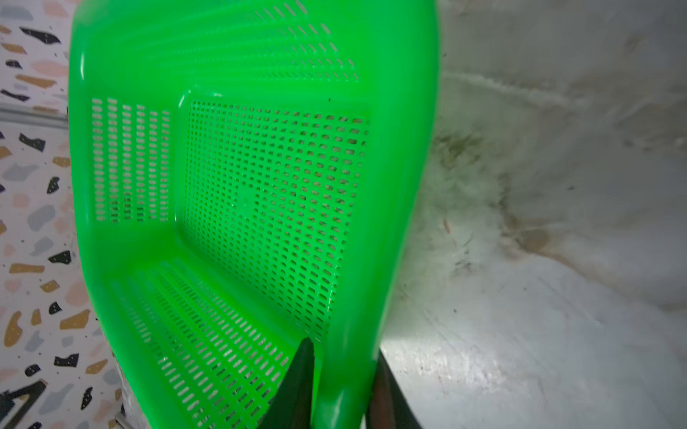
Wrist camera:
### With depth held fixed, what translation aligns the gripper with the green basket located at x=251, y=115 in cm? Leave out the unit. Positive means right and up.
[-8.2, 6.4]

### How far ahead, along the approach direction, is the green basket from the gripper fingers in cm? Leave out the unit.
17.3

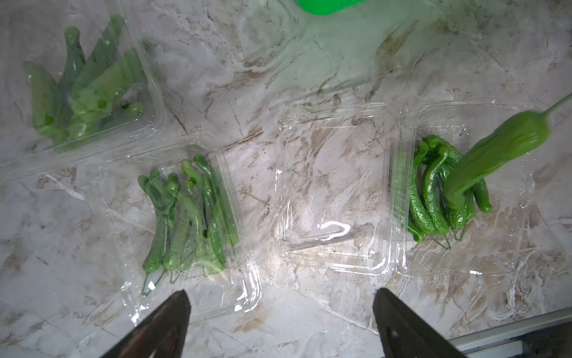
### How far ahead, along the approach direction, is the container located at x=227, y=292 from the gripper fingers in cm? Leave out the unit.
11.5

